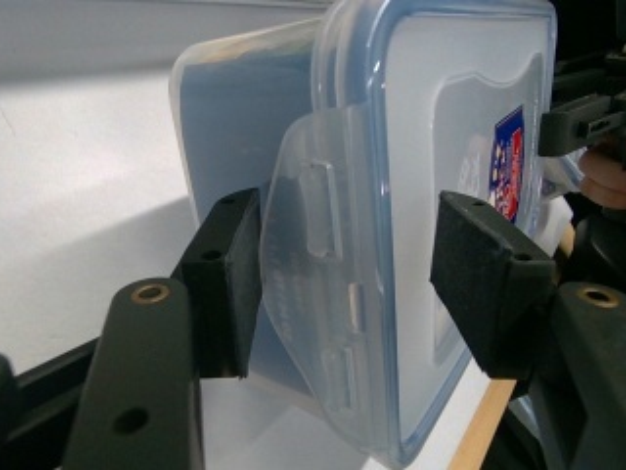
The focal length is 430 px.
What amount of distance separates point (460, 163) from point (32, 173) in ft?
0.50

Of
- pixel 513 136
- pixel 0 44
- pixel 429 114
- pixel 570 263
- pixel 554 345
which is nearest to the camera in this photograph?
pixel 554 345

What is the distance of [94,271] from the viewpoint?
0.14m

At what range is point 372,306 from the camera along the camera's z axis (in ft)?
0.33

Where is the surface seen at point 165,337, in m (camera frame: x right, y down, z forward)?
(-0.022, 0.015, 0.064)

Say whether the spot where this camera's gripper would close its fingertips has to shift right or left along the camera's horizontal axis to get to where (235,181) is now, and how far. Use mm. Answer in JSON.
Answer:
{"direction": "left", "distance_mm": 34}

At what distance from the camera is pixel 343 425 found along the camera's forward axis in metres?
0.13

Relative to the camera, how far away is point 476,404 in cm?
22.7

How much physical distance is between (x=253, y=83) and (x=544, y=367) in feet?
0.28

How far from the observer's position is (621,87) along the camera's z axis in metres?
0.25

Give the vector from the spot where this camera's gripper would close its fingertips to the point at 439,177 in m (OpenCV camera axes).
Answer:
(0.030, -0.021, 0.029)

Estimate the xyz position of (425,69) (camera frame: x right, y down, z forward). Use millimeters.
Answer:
(29, -43, 109)

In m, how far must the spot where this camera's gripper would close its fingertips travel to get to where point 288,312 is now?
0.03

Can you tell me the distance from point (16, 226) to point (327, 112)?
109 mm

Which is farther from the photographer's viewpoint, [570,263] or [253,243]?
[570,263]

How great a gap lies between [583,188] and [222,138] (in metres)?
0.27

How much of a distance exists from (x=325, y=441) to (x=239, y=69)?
0.452 ft

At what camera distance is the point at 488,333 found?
0.268 ft

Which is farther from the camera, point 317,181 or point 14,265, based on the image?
point 14,265

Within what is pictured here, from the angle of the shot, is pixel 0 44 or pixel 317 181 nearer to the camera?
pixel 317 181

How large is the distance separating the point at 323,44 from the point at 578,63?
0.26 m

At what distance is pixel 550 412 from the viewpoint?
6.9 cm

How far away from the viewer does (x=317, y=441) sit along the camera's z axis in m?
0.16

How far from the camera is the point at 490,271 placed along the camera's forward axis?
0.266 ft

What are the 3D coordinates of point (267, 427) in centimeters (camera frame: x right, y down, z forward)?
(-1.7, 7.0, 15.4)

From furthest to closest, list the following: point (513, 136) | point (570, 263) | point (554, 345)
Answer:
1. point (570, 263)
2. point (513, 136)
3. point (554, 345)

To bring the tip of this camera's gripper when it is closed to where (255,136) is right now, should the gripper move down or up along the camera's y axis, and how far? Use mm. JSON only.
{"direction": "up", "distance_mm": 27}
